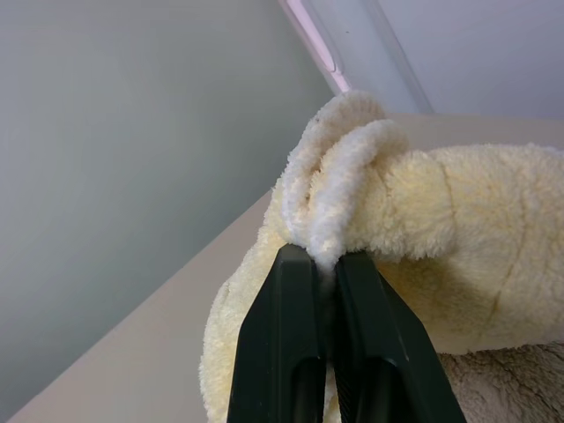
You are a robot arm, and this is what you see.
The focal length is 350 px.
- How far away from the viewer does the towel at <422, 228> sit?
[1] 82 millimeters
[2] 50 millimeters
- [1]
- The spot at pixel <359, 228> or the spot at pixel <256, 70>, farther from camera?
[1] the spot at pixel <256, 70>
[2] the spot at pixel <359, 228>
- [1]
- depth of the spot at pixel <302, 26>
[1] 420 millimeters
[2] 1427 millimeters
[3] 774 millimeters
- [3]
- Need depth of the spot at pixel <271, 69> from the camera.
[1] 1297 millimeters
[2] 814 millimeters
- [2]
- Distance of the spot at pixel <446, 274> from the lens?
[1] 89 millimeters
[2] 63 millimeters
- [1]
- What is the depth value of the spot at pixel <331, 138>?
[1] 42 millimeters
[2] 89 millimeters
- [2]
